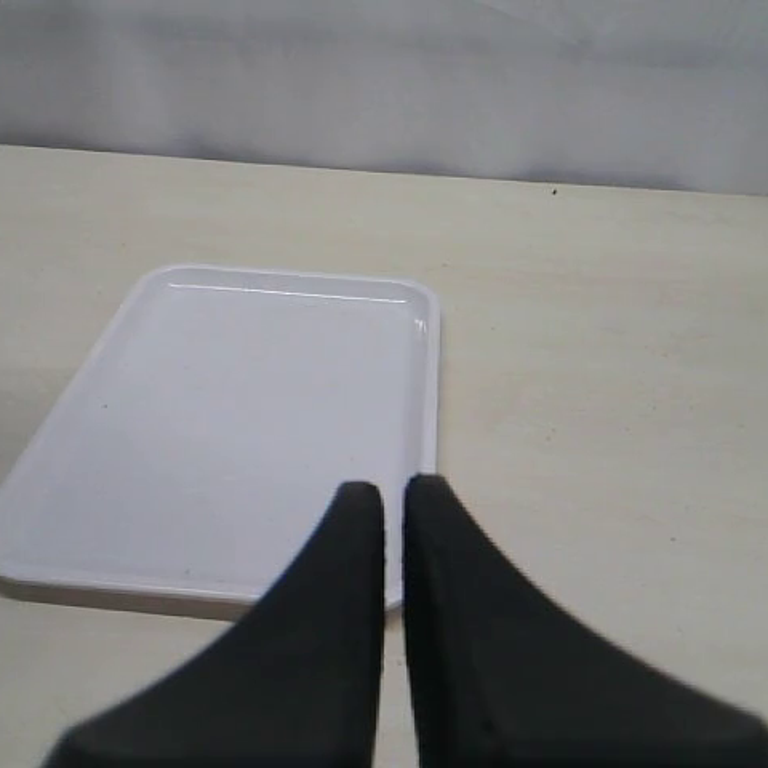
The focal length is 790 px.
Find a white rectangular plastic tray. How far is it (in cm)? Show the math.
Pixel: (237, 392)
Endpoints: (45, 420), (434, 450)
Apparent size = √((434 - 45)² + (450 - 420)²) = 390 px
Physical size ≈ 19.8 cm
Distance from the camera = focal length × physical size / apparent size = 790 × 19.8 / 390 = 40.1 cm
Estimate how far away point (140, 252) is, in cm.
57.4
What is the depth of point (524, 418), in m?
0.438
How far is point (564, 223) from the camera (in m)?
0.648
